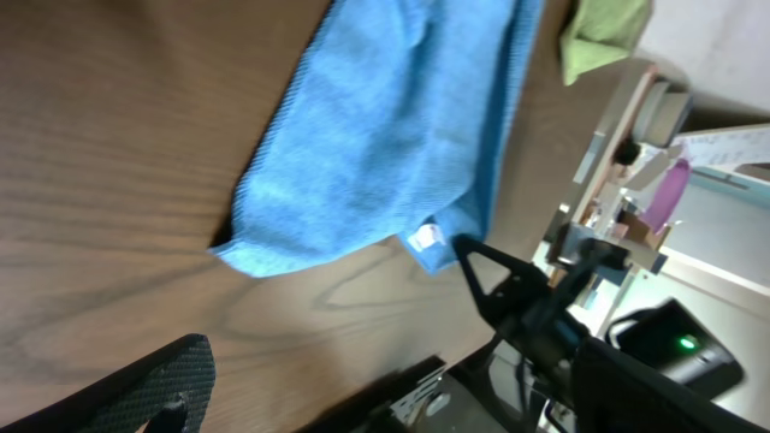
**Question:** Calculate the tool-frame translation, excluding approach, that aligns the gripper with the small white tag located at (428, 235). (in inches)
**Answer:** right: 2 in and down: 4 in

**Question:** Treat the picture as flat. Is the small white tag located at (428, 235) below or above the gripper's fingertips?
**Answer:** above

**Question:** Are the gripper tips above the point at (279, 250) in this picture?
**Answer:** no

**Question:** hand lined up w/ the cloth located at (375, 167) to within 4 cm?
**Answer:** yes

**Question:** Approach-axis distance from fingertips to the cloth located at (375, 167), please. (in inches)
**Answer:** ~8 in

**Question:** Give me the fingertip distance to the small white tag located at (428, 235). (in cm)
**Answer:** ~27 cm

